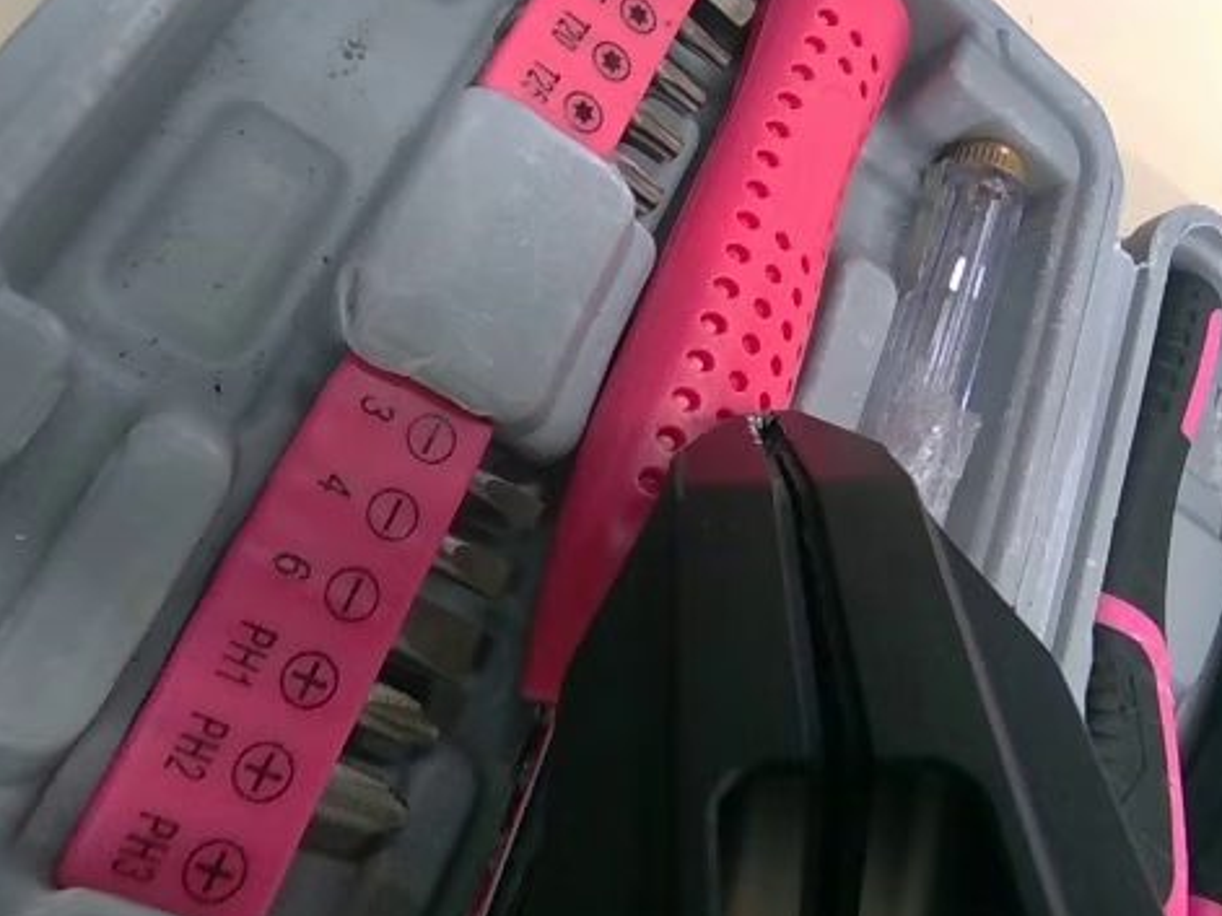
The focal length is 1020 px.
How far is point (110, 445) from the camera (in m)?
0.08
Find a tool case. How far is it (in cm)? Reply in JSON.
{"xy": [92, 286], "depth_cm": 8.4}
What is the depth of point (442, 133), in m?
0.10
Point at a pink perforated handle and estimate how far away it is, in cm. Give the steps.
Location: (188, 831)
Opposite edges: (154, 906), (404, 378)
Size in the image = sqrt((404 - 154)^2 + (906 - 378)^2) = 584 px
Real size: about 4.5 cm
Depth = focal length * real size / size in the image = 1020 * 4.5 / 584 = 7.9 cm
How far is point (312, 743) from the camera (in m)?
0.08
